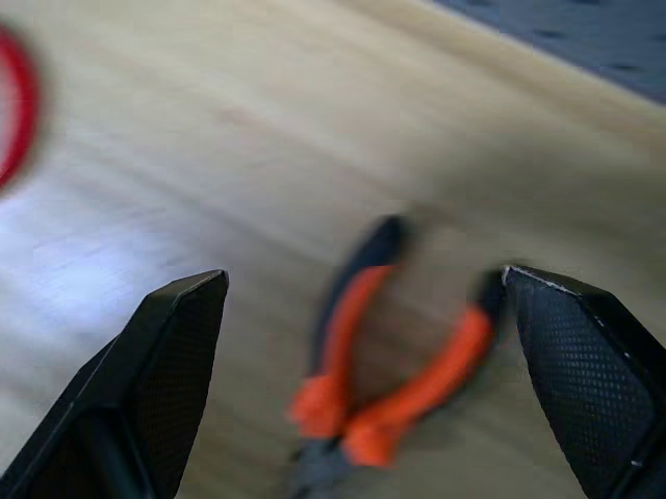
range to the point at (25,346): 18.8 cm
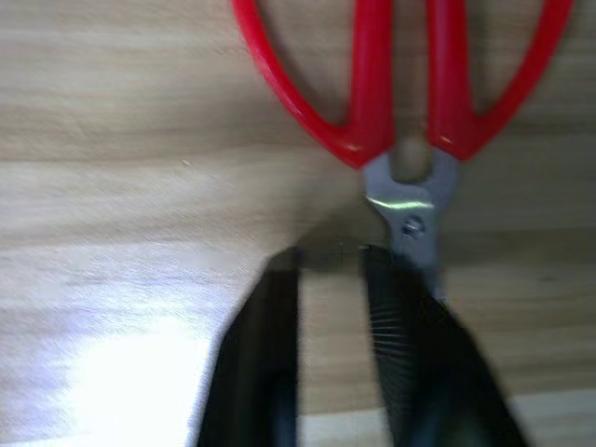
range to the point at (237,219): 10.2 cm
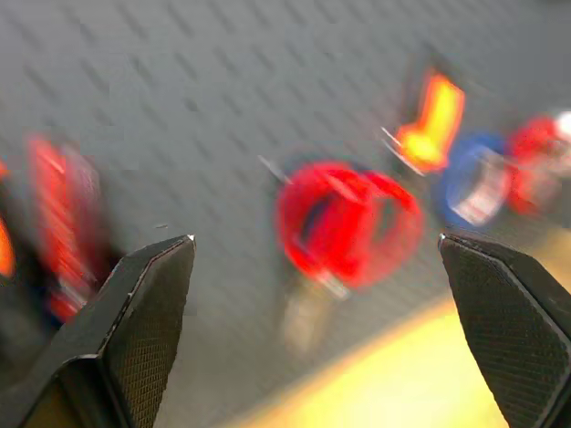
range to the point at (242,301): 31.6 cm
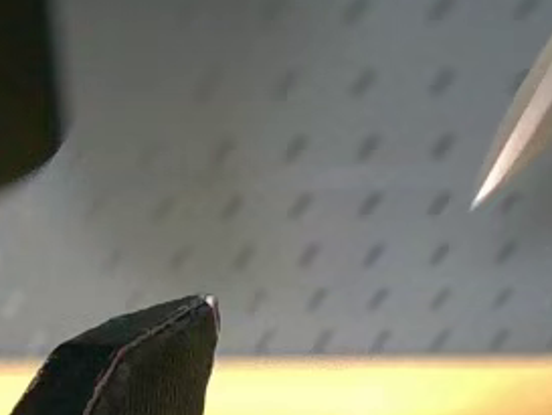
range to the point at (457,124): 26.4 cm
